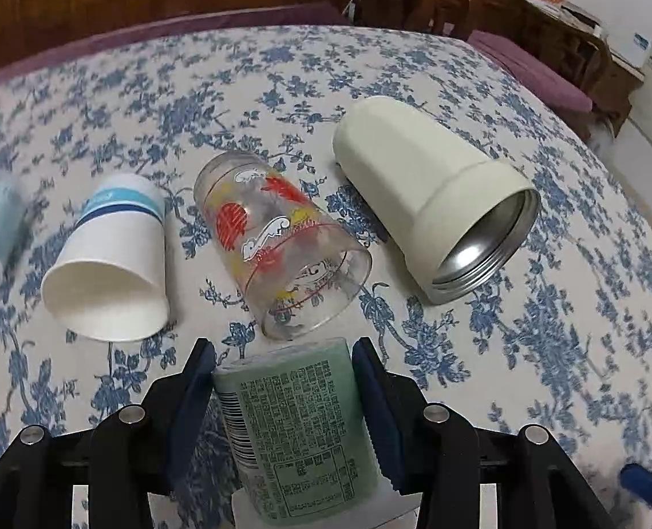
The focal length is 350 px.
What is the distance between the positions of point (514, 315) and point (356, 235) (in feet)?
0.421

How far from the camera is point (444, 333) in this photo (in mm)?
209

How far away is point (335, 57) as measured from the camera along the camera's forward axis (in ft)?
1.418

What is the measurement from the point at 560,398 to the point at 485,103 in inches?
15.32

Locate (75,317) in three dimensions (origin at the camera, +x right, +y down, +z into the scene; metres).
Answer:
(-0.138, 0.031, 0.158)

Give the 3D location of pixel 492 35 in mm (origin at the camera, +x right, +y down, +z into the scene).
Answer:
(709, -912, 1091)

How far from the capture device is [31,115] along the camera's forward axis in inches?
12.05

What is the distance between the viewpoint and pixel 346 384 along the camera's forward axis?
103 mm

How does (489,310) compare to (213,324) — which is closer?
(213,324)

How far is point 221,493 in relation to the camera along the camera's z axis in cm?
14.0

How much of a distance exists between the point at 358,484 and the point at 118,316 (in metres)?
0.150

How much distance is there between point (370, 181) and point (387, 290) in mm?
70

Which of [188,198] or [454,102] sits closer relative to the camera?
[188,198]

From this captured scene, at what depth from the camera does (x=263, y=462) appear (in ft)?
0.300

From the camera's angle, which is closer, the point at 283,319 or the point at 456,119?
the point at 283,319

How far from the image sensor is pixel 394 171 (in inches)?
7.72

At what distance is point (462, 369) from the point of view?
195 millimetres

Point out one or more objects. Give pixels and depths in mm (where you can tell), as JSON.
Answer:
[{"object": "paper cup", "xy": [114, 259], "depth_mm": 138}, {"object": "printed clear glass", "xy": [280, 242]}, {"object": "cream steel-lined mug", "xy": [435, 190], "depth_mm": 173}, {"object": "table", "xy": [544, 373], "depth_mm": 198}]
